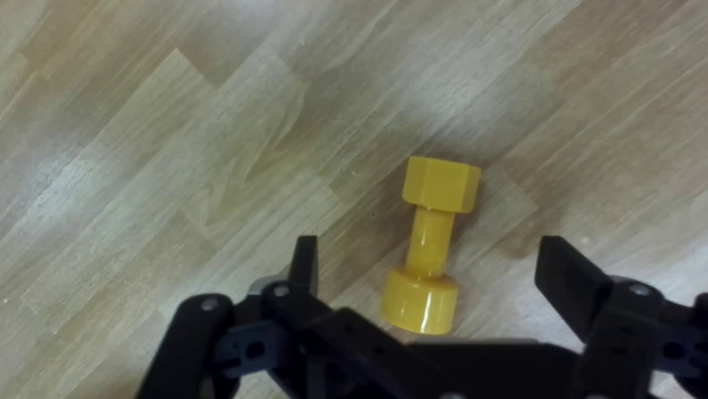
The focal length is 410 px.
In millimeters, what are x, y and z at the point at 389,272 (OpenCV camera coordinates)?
(15, 30, 169)

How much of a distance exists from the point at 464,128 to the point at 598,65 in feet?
0.194

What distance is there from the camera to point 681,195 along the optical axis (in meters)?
0.172

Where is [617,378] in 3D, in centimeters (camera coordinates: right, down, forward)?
(4.8, 3.2, 7.4)

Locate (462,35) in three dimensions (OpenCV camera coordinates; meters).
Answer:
(0.046, -0.070, 0.172)

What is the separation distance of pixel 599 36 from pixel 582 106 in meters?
0.028

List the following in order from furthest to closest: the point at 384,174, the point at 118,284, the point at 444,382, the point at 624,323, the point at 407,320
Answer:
the point at 118,284 > the point at 384,174 > the point at 407,320 > the point at 624,323 > the point at 444,382

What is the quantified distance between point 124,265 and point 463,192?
16.7cm

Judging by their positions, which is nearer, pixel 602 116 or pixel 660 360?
pixel 660 360

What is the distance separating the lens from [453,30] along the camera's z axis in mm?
172

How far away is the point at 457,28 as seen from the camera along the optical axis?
17.2 centimetres

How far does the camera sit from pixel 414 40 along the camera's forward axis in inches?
6.85

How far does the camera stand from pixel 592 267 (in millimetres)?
130

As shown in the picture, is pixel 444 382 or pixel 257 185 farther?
pixel 257 185

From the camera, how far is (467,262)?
184mm

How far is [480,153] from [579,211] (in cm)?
5.0

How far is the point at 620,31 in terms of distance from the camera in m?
0.166

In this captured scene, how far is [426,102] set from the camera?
6.96 inches

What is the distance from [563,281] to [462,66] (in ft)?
0.312

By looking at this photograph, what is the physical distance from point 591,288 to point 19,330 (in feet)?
0.883

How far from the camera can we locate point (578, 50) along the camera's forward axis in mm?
168

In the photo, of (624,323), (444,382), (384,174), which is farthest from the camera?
(384,174)
